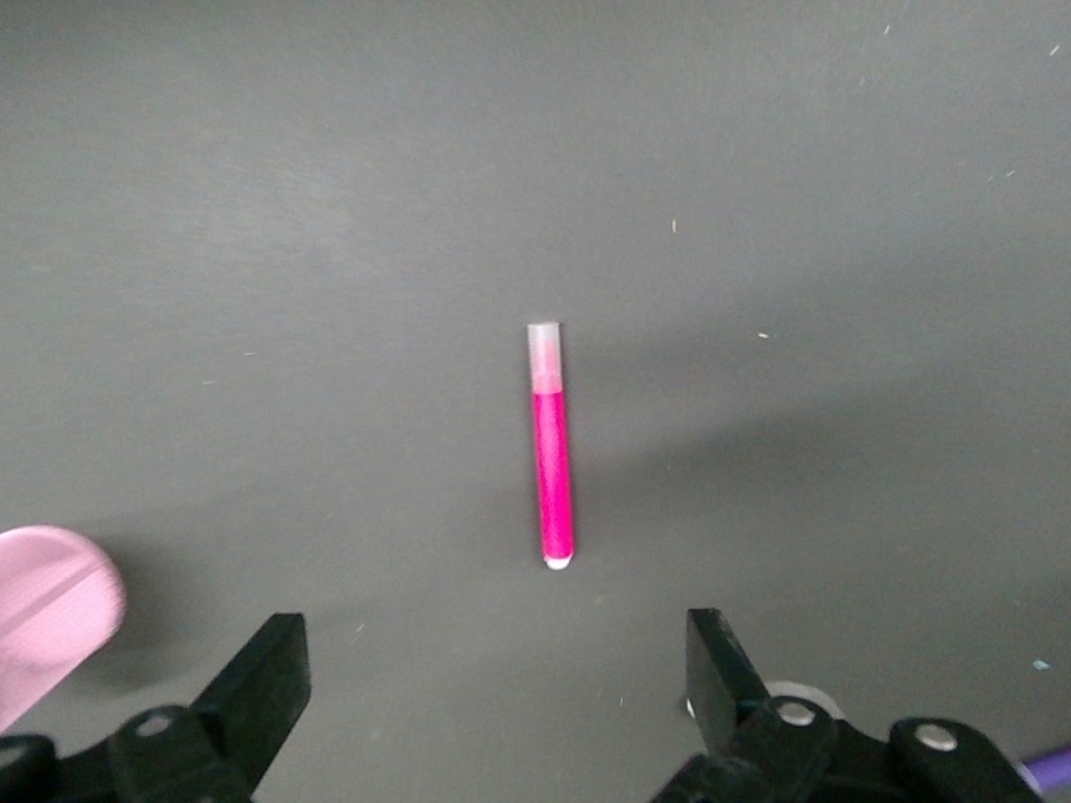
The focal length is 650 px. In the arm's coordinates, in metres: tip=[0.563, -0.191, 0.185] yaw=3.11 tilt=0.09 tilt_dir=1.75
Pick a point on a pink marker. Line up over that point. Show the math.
Pink marker: pixel (544, 342)
Spot straight below the gripper: (515, 458)
Error right in the image ≈ 0.017 m
Error up in the image ≈ 0.064 m
Image right, in the arm's axes = (cos(yaw), sin(yaw)) = (cos(3.11), sin(3.11)) = (-1.000, 0.032)
Image up, in the arm's axes = (-sin(yaw), cos(yaw)) = (-0.032, -1.000)
Move = error right × image right + error up × image up = 0.017 × (-1.000, 0.032) + 0.064 × (-0.032, -1.000) = (-0.019, -0.063) m
Target = tip + move = (0.563, -0.191) + (-0.019, -0.063) = (0.544, -0.254) m
Distance to move = √((-0.019)² + (-0.063)²) = 0.066 m
Already lined up (within 0.02 m)? 0.066 ≥ 0.02, so no
